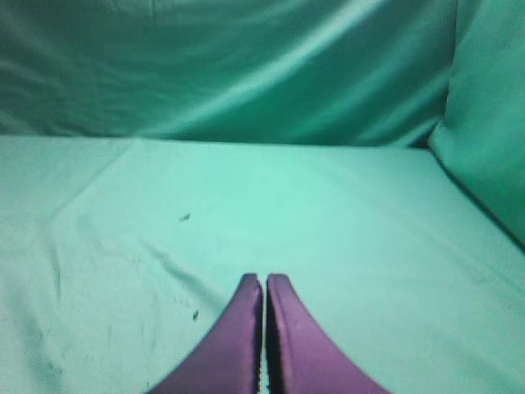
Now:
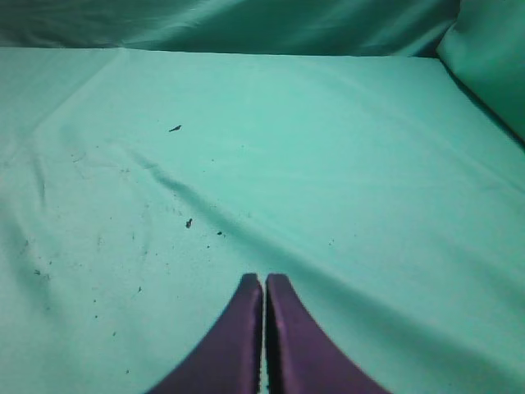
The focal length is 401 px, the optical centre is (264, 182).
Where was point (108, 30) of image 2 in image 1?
[126, 122]
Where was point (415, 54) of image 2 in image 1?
[407, 146]
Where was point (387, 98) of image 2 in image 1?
[383, 188]
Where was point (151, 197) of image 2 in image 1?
[160, 287]
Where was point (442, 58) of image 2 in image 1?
[433, 150]
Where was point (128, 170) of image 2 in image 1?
[139, 259]
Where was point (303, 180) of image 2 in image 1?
[304, 271]
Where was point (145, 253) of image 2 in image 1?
[153, 346]
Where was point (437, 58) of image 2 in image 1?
[428, 150]
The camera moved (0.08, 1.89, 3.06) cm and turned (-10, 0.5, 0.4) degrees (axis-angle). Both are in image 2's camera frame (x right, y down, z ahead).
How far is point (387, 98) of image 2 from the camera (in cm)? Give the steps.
Same point in image 1: (383, 188)
Lens distortion: small
With the camera's turn undone = (383, 188) rotated by (10, -0.5, -0.4) degrees = (380, 117)
Parallax in y = 117 − 98 = 19 px
Pixels from centre = 117 − 182 = -65 px
Depth = (focal length × move down − pixels from centre × move ahead) / parallax = (401 × 1.89 − (-65) × 3.06) / 19 = (757.89 − (-198.9)) / 19 = 956.79 / 19 = 50.4 cm
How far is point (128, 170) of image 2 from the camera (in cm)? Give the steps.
Same point in image 1: (139, 259)
Lens distortion: small
With the camera's turn undone = (139, 259) rotated by (10, -0.5, -0.4) degrees = (138, 189)
Parallax in y = 189 − 170 = 19 px
Pixels from centre = 189 − 182 = 7 px
Depth = (focal length × move down − pixels from centre × move ahead) / parallax = (401 × 1.89 − 7 × 3.06) / 19 = (757.89 − 21.42) / 19 = 736.47 / 19 = 38.8 cm
